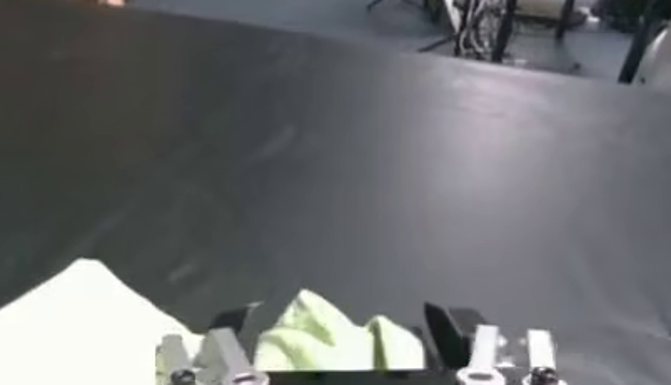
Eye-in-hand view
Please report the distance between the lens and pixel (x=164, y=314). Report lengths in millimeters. 230 millimeters.
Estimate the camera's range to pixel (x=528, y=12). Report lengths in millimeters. 3306 millimeters.
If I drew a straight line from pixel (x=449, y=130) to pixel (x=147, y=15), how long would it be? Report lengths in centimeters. 31.4 centimeters.
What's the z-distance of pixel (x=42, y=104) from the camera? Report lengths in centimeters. 36.5 centimeters.
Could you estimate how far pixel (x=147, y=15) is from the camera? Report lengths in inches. 20.1 inches.
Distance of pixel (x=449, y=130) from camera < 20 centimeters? No.
